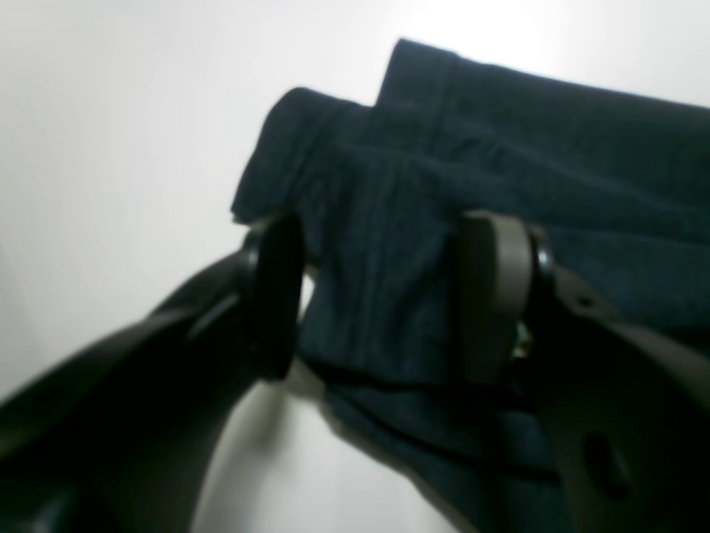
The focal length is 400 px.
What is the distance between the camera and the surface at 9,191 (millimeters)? 175 mm from the camera.
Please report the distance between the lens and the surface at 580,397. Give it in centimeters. The depth is 7.3 cm.
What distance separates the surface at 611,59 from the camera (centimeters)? The surface at 611,59 sits about 13.6 cm away.
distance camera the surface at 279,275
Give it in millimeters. Roughly 101 mm from the viewpoint.
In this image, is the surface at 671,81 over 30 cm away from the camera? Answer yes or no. no
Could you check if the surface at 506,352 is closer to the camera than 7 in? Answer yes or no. yes
